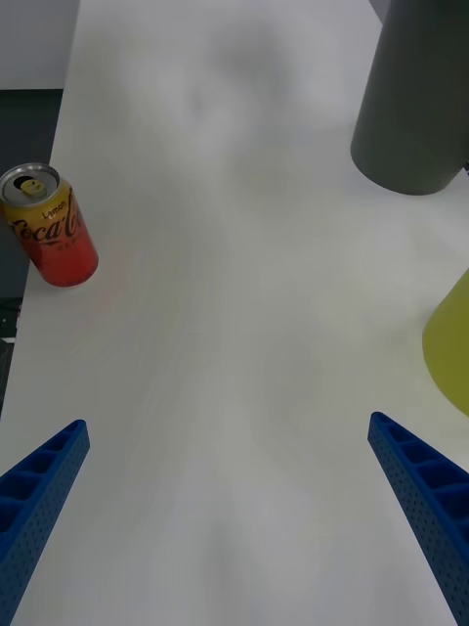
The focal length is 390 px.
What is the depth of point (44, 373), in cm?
37.2
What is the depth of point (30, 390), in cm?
36.3
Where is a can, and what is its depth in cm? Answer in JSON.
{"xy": [44, 213], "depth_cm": 33.0}
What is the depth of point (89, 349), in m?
0.388
